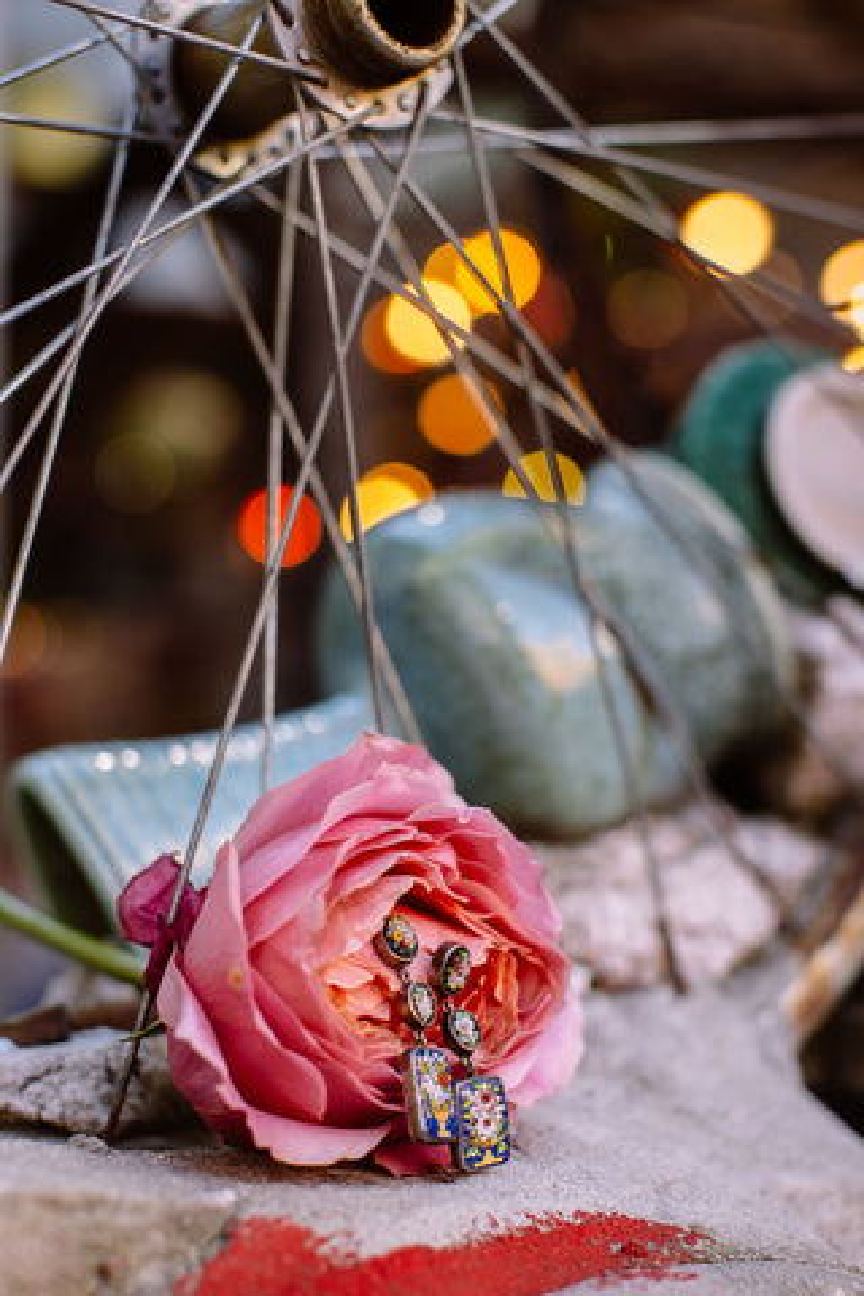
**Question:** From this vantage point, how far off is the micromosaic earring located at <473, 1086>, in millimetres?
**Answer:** 291 millimetres.

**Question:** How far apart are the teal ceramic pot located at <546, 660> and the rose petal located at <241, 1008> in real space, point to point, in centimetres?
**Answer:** 22.4 centimetres.

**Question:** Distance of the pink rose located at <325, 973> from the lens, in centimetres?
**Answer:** 28.4 centimetres.

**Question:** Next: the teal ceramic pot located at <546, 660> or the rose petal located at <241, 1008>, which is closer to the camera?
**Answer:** The rose petal.

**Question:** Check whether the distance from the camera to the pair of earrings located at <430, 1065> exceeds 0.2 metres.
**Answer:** Yes.

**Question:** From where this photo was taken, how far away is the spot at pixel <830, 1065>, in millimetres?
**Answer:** 505 millimetres.

